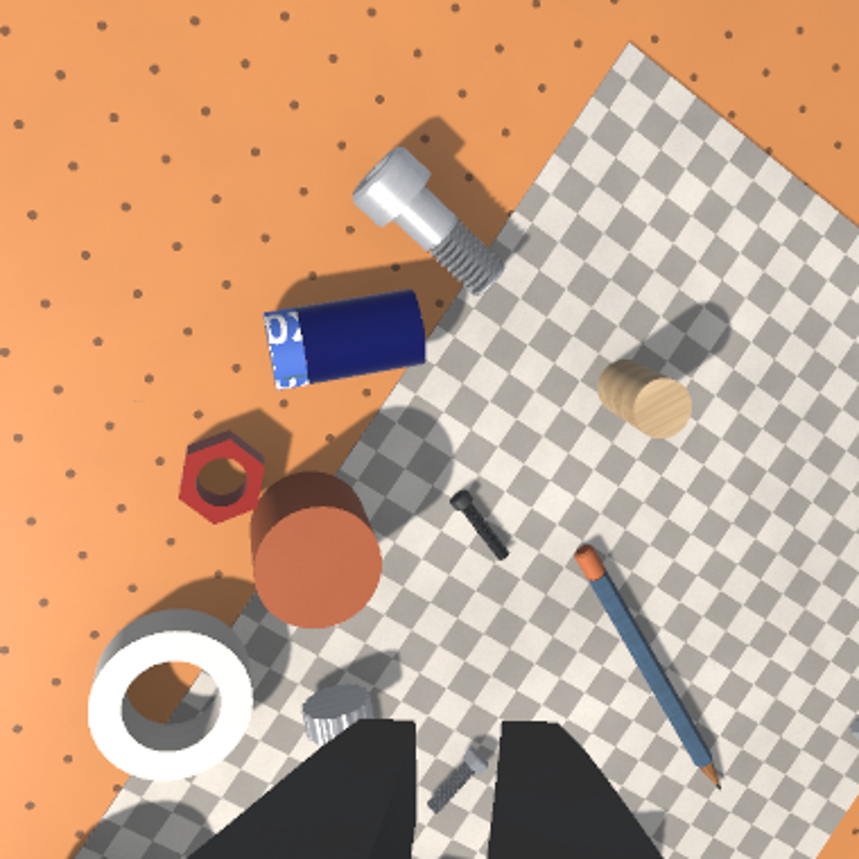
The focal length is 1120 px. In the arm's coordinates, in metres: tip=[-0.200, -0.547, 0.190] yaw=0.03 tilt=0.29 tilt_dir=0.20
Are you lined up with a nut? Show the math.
Nut: at (233, 500)
Spot straight below the gripper: (305, 378)
Gap right in the picture ≈ -0.024 m
Gap up in the picture ≈ -0.043 m
Picture right, in the arm's axes = (cos(yaw), sin(yaw)) = (cos(0.03), sin(0.03)) = (1.000, 0.030)
Picture up, in the arm's axes = (-sin(yaw), cos(yaw)) = (-0.030, 1.000)
Move = gap right × picture right + gap up × picture up = -0.024 × (1.000, 0.030) + (-0.043) × (-0.030, 1.000) = (-0.023, -0.044) m
Target = tip + move = (-0.200, -0.547) + (-0.023, -0.044) = (-0.223, -0.591) m
Distance to move = √((-0.023)² + (-0.044)²) = 0.050 m
Lined up (within 0.02 m)? 0.050 ≥ 0.02, so no
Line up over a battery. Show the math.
Battery: at (344, 337)
Spot straight below the gripper: (305, 378)
Gap right in the picture ≈ 0.013 m
Gap up in the picture ≈ 0.014 m
Picture right, in the arm's axes = (cos(yaw), sin(yaw)) = (cos(0.03), sin(0.03)) = (1.000, 0.030)
Picture up, in the arm's axes = (-sin(yaw), cos(yaw)) = (-0.030, 1.000)
Move = gap right × picture right + gap up × picture up = 0.013 × (1.000, 0.030) + 0.014 × (-0.030, 1.000) = (0.013, 0.014) m
Target = tip + move = (-0.200, -0.547) + (0.013, 0.014) = (-0.187, -0.533) m
Distance to move = √(0.013² + 0.014²) = 0.019 m
Already lined up (within 0.02 m)? 0.019 < 0.02, so yes
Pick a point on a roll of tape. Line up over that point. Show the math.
Roll of tape: at (170, 740)
Spot straight below the gripper: (305, 378)
Gap right in the picture ≈ -0.049 m
Gap up in the picture ≈ -0.125 m
Picture right, in the arm's axes = (cos(yaw), sin(yaw)) = (cos(0.03), sin(0.03)) = (1.000, 0.030)
Picture up, in the arm's axes = (-sin(yaw), cos(yaw)) = (-0.030, 1.000)
Move = gap right × picture right + gap up × picture up = -0.049 × (1.000, 0.030) + (-0.125) × (-0.030, 1.000) = (-0.045, -0.126) m
Target = tip + move = (-0.200, -0.547) + (-0.045, -0.126) = (-0.245, -0.673) m
Distance to move = √((-0.045)² + (-0.126)²) = 0.134 m
Already lined up (within 0.02 m)? 0.134 ≥ 0.02, so no
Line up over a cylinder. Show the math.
Cylinder: at (313, 550)
Spot straight below the gripper: (305, 378)
Gap right in the picture ≈ -0.001 m
Gap up in the picture ≈ -0.051 m
Picture right, in the arm's axes = (cos(yaw), sin(yaw)) = (cos(0.03), sin(0.03)) = (1.000, 0.030)
Picture up, in the arm's axes = (-sin(yaw), cos(yaw)) = (-0.030, 1.000)
Move = gap right × picture right + gap up × picture up = -0.001 × (1.000, 0.030) + (-0.051) × (-0.030, 1.000) = (0.001, -0.051) m
Target = tip + move = (-0.200, -0.547) + (0.001, -0.051) = (-0.199, -0.598) m
Distance to move = √(0.001² + (-0.051)²) = 0.051 m
Already lined up (within 0.02 m)? 0.051 ≥ 0.02, so no
